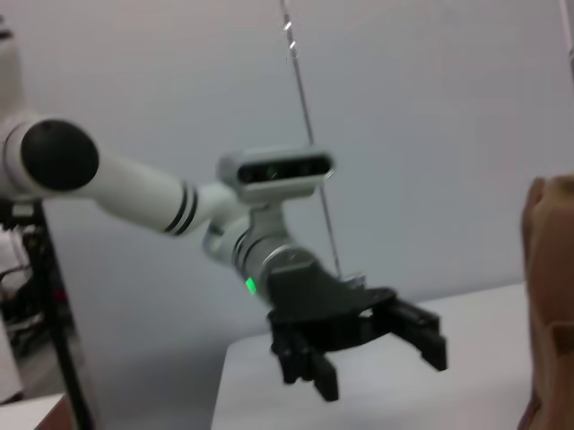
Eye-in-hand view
At what distance from the camera does the surface at [33, 165] appear? Give it in cm.
43.4
camera to the surface at [471, 206] distance pls
Give it in cm.
89.4
I want to know how far the surface at [457, 98] is from the camera. Give it in cm.
86.4
